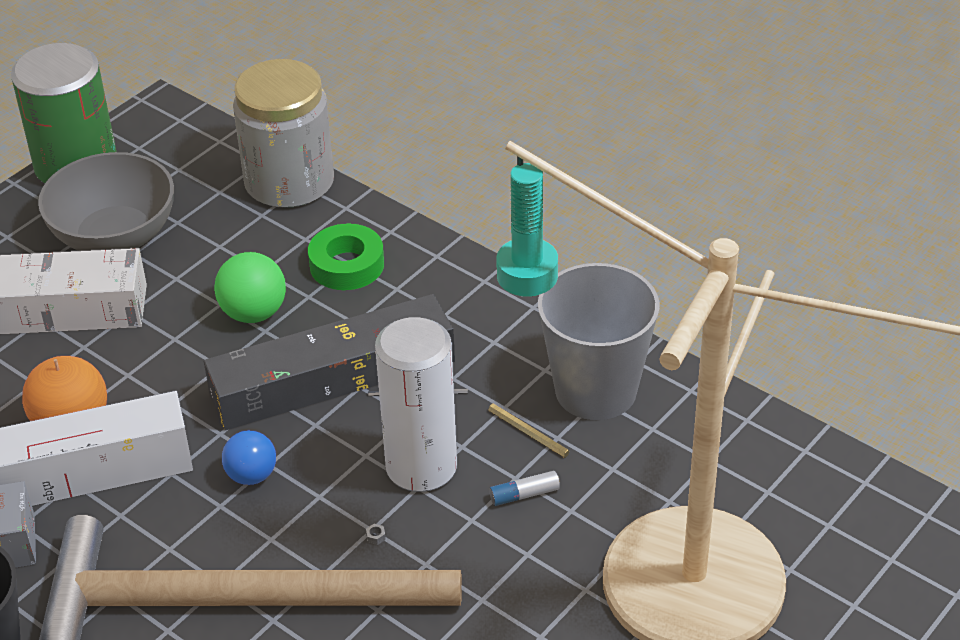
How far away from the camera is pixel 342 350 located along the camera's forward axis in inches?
55.24

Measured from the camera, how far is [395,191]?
2.976m

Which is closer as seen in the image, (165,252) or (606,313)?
(606,313)

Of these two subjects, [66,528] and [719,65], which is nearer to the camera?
[66,528]

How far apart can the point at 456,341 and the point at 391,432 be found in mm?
171

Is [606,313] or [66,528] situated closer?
[66,528]

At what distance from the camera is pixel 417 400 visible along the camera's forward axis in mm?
1276

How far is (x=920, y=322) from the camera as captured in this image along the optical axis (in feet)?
3.397

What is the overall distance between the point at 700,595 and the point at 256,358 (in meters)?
0.387

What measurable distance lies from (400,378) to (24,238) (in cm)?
46.5

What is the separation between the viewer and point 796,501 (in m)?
1.332

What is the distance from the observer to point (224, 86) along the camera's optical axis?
10.482 feet

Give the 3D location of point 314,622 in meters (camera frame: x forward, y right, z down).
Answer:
(1.263, -0.114, 0.209)

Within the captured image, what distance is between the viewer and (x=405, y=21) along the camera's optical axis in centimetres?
332.6

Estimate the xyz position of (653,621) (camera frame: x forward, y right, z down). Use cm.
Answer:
(124.0, 11.8, 20.4)

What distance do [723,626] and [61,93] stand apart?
28.26 inches

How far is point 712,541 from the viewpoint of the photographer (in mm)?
1289
